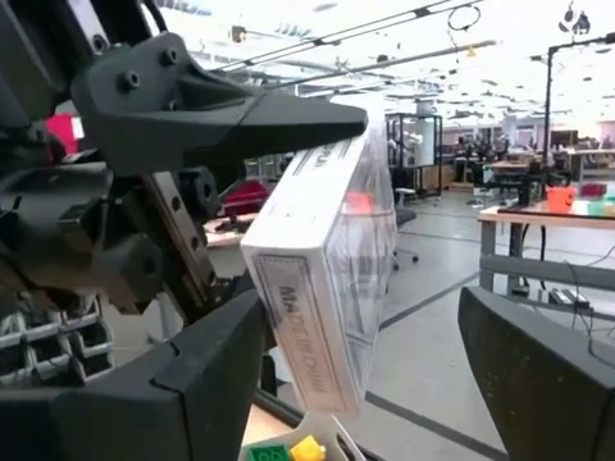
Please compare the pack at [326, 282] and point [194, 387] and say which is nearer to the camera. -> point [194, 387]
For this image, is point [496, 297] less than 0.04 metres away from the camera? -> no
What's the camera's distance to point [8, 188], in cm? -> about 17.7 centimetres
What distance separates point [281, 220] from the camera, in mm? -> about 104 millimetres
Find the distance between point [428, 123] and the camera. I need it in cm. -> about 534.0 centimetres
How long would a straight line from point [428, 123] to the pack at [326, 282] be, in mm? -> about 5655 millimetres
